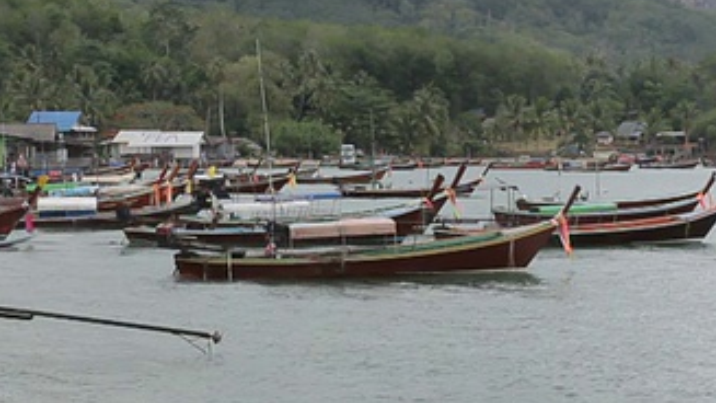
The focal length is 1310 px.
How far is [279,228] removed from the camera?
3562 centimetres

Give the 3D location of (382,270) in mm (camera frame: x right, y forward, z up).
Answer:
(597, 32507, -1699)

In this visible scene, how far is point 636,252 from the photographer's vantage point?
140 feet

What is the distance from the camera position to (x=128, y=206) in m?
51.1

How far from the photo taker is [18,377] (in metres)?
21.0

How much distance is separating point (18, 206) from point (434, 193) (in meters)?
14.5

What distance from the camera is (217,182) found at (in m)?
62.8

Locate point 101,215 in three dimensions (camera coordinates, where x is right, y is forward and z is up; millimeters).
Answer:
(-9540, 49189, -524)

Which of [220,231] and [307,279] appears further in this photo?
[220,231]

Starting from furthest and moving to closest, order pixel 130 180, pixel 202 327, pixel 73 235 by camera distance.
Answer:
pixel 130 180, pixel 73 235, pixel 202 327

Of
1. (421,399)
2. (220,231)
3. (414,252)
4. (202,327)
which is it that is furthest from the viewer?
(220,231)

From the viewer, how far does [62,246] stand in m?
43.2

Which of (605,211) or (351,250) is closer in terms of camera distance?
(351,250)

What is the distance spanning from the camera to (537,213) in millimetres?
45812

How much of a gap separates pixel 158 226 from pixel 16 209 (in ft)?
15.7

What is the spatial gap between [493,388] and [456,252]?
12.0 m

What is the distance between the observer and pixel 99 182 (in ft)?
232

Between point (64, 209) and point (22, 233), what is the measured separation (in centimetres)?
388

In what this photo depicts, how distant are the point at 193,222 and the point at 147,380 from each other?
22.1 m

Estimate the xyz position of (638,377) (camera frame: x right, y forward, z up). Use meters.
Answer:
(4.66, 21.89, -2.93)

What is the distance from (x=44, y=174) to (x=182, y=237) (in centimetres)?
4377

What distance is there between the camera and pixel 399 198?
66.7m
